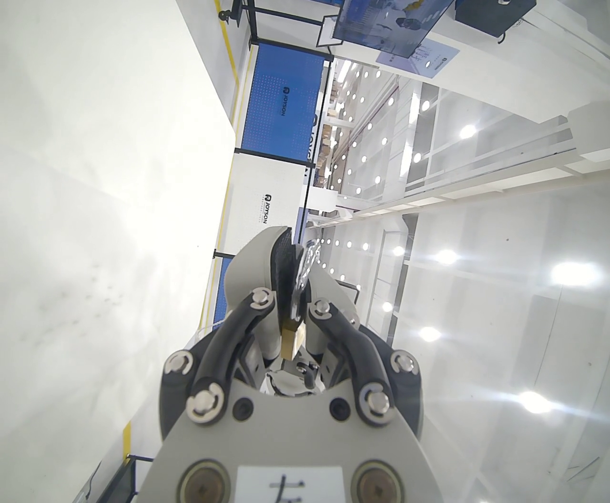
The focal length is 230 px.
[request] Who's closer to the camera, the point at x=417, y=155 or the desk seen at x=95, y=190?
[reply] the desk seen at x=95, y=190
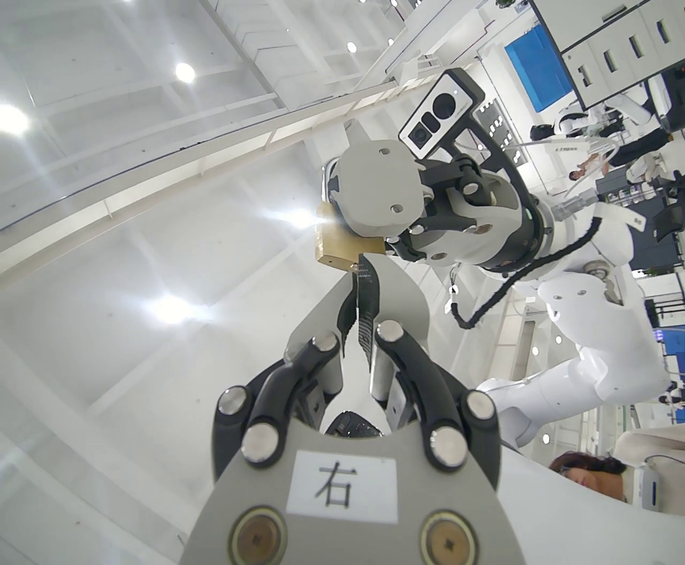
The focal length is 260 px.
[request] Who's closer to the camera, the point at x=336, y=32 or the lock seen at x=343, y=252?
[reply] the lock seen at x=343, y=252
